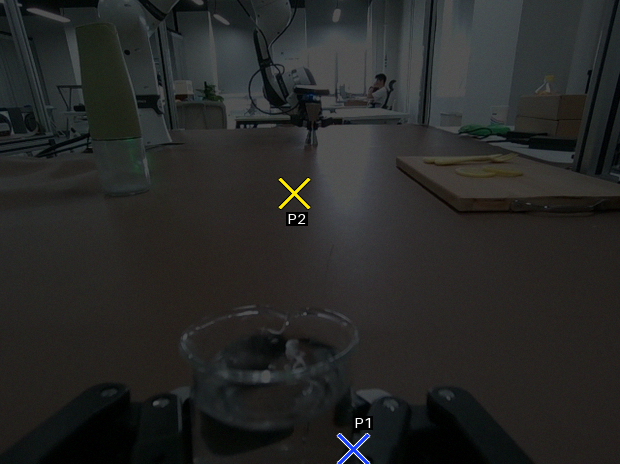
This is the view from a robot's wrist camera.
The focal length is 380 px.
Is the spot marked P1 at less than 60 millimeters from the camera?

no

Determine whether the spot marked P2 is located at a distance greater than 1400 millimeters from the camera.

no

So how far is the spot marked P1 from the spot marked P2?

476 millimeters

